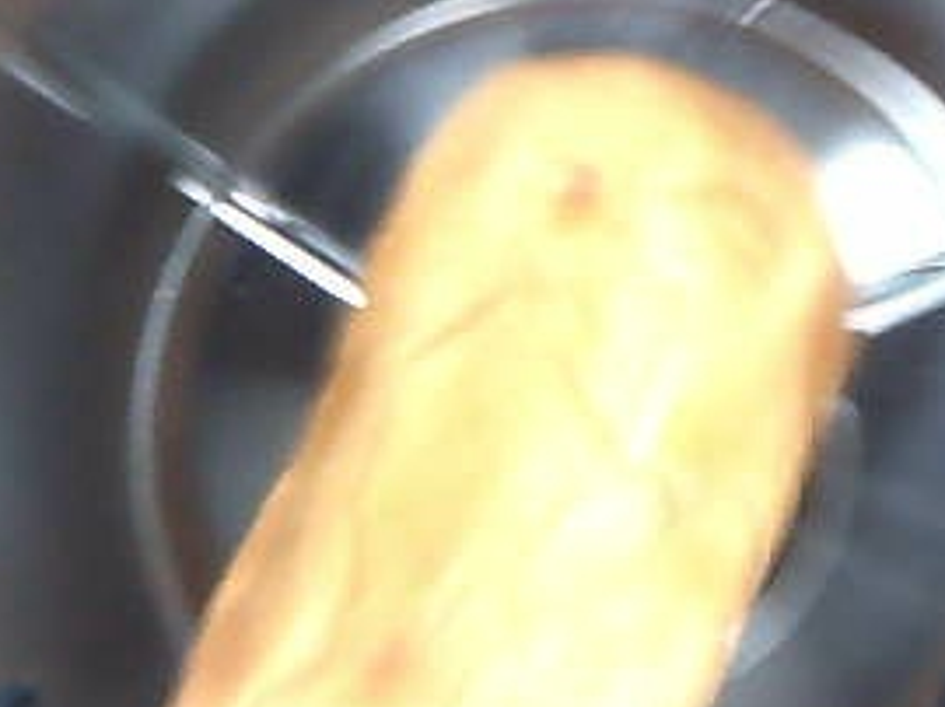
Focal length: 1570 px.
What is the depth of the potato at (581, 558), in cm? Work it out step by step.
True size ≈ 4.4 cm
Opposite edges: (306, 435), (737, 628)
Apparent size = √((737 − 306)² + (628 − 435)²) = 472 px
Depth = focal length × true size ÷ apparent size = 1570 × 4.4 ÷ 472 = 14.6 cm
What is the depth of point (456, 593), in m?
0.142
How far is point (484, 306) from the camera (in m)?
0.148
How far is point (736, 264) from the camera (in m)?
0.151
